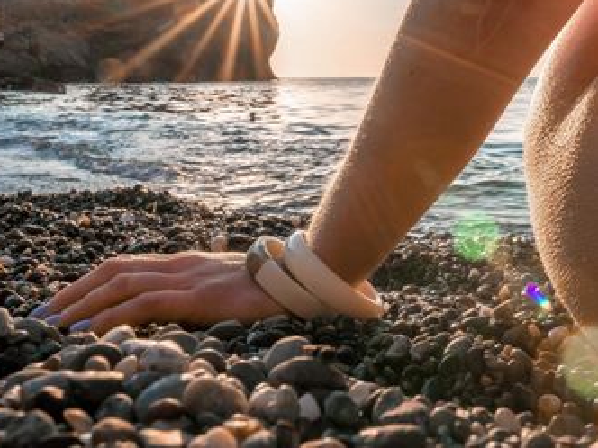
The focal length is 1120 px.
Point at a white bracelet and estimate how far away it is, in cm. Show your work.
Position in the image: (330, 283)
Edges: (285, 249), (377, 317)
Size in pixels = √((377 - 285)² + (317 - 249)²) = 114 px
Actual size ≈ 8.0 cm
Distance from the camera = focal length × actual size / size in pixels = 1120 × 8.0 / 114 = 78.6 cm
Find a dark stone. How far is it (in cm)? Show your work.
Position in the image: (307, 375)
Edges: (272, 371), (346, 378)
Size in pixels = √((346 - 272)² + (378 - 371)²) = 74 px
Actual size ≈ 4.2 cm
Distance from the camera = focal length × actual size / size in pixels = 1120 × 4.2 / 74 = 63.6 cm
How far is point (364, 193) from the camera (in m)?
0.740
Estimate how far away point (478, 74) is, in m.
0.723
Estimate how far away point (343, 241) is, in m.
0.761
